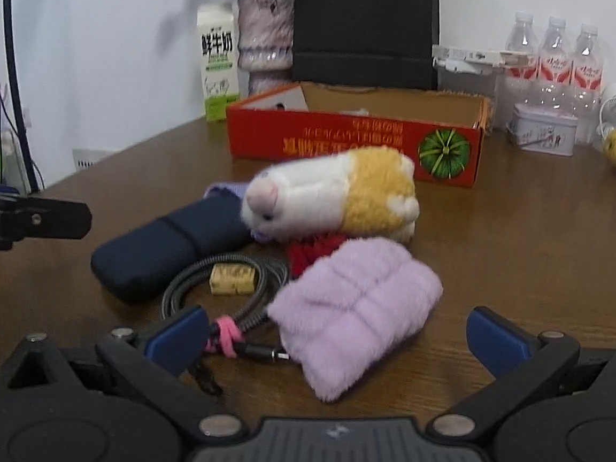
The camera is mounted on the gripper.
Input: Suppose one were moved onto the camera's line of sight to the other, both keeping their distances. Which of the green fruit at pixel <443, 151> or the purple plush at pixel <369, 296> would be blocked?
Output: the green fruit
Input: Towing the purple plush and the green fruit at pixel <443, 151> away from the lens together, is the green fruit at pixel <443, 151> the trailing one?
Output: no
